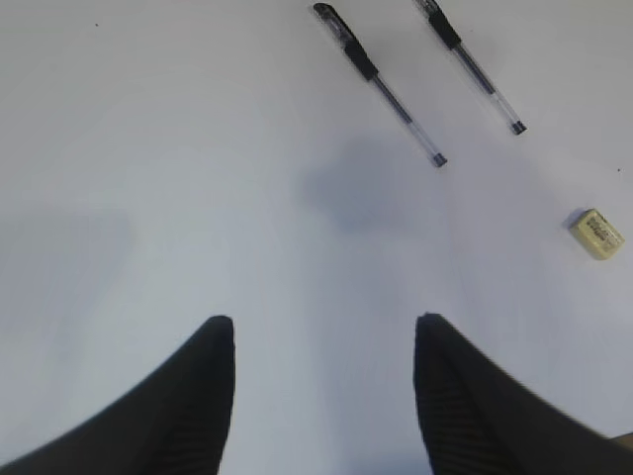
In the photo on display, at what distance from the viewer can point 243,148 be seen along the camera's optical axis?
13.42 inches

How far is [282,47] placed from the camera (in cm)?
35.8

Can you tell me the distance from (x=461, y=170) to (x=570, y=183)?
0.086 meters

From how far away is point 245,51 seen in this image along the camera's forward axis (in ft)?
1.159

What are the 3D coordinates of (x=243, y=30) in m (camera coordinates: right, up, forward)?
(-0.053, 0.139, 0.356)

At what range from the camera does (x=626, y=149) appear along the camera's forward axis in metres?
0.383

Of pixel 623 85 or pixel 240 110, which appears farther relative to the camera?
pixel 623 85

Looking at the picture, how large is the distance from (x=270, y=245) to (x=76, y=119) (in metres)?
0.155

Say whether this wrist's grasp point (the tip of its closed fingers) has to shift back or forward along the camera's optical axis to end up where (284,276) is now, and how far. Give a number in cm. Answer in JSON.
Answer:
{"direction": "forward", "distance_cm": 20.9}

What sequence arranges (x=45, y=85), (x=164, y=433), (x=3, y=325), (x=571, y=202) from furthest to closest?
(x=571, y=202)
(x=45, y=85)
(x=3, y=325)
(x=164, y=433)

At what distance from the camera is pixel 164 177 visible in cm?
33.0

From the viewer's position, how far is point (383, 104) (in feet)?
1.186

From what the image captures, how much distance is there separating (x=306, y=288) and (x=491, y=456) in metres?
0.259

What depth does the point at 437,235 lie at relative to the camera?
35.0 centimetres

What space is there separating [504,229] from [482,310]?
0.062 m

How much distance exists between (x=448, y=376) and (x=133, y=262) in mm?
267

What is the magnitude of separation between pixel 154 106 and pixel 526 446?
1.063 ft

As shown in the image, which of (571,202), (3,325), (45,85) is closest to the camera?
(3,325)

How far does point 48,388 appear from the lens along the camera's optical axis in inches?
11.74

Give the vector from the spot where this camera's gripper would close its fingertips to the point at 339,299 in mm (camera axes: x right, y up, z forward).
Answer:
(14, -21, 211)

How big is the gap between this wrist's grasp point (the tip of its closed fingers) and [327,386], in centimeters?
21.5

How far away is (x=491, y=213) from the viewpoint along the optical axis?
359 millimetres

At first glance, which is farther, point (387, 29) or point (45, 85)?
point (387, 29)

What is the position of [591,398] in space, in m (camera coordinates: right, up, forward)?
(0.193, -0.124, 0.345)

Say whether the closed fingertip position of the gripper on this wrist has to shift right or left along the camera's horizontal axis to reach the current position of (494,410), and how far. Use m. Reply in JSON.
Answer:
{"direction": "right", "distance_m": 0.026}

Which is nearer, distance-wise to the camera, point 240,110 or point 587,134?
point 240,110

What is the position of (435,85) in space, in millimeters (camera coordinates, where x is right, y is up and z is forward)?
(90, 103, 370)
